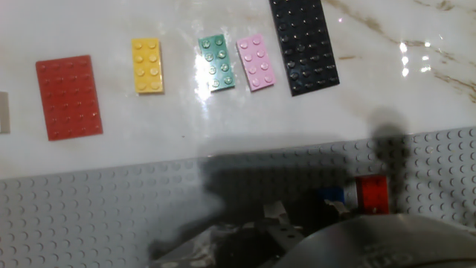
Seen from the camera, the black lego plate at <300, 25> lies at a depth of 8 inches.
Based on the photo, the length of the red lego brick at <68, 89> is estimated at 2 inches.
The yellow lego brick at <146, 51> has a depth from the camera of 8 inches.
